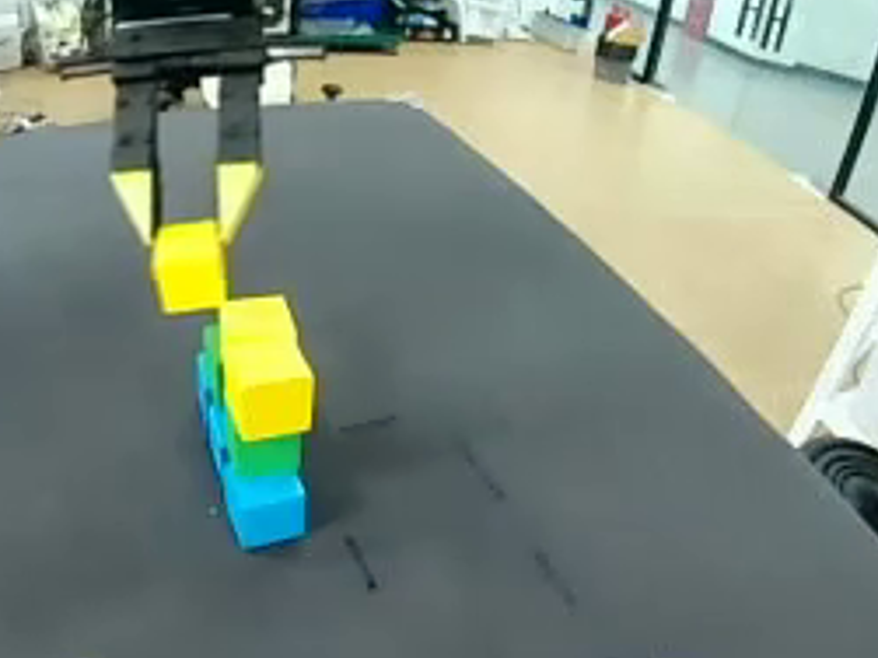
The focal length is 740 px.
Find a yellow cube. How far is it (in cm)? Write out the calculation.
Location: (267, 376)
Edge pixels: (265, 342), (274, 436)
Size in the image = sqrt((274 - 265)^2 + (436 - 342)^2) = 94 px
Real size: about 3.9 cm
Depth = focal length * real size / size in the image = 740 * 3.9 / 94 = 30.7 cm
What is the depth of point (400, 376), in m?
0.442
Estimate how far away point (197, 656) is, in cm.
29.0
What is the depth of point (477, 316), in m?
0.499
